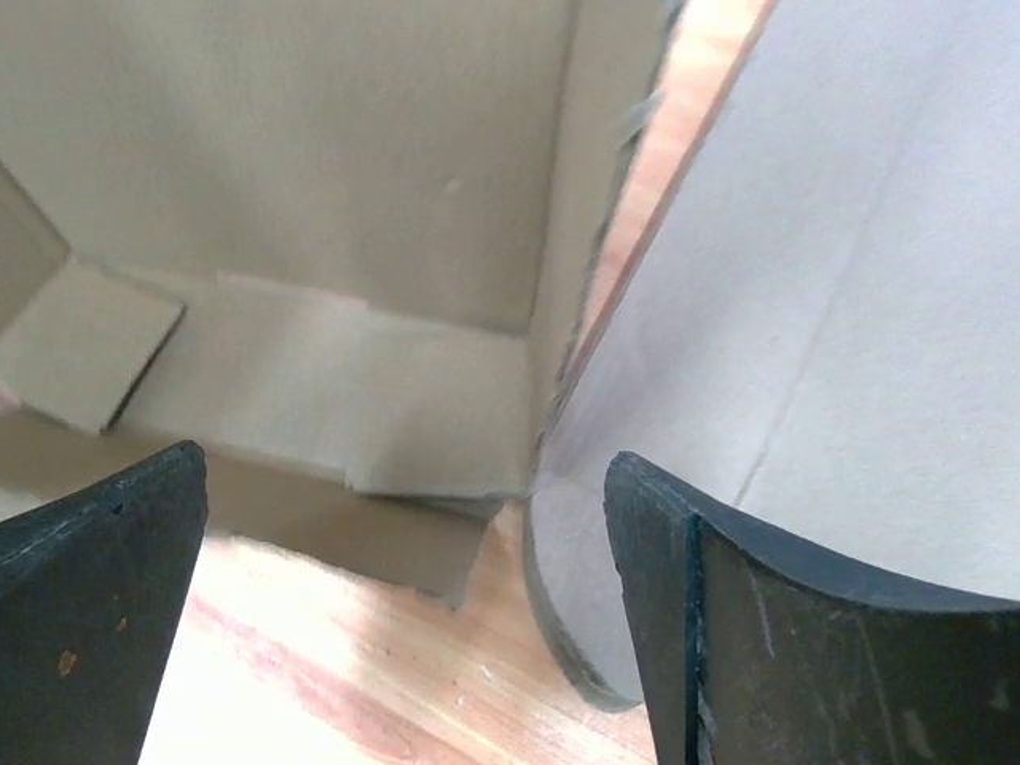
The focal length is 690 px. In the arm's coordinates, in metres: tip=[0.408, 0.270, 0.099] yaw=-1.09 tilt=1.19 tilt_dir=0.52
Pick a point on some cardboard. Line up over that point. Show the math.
Cardboard: at (225, 215)
Spot straight below the gripper: (439, 507)
Offset right in the image ≈ -0.066 m
Offset up in the image ≈ 0.091 m
Image right, in the arm's axes = (cos(yaw), sin(yaw)) = (cos(-1.09), sin(-1.09)) = (0.462, -0.887)
Image up, in the arm's axes = (-sin(yaw), cos(yaw)) = (0.887, 0.462)
Move = offset right × image right + offset up × image up = -0.066 × (0.462, -0.887) + 0.091 × (0.887, 0.462) = (0.050, 0.101) m
Goal = tip + move = (0.408, 0.270) + (0.050, 0.101) = (0.458, 0.371) m
Length of the move = √(0.050² + 0.101²) = 0.113 m
Lined up before moving (within 0.02 m)? 0.113 ≥ 0.02, so no
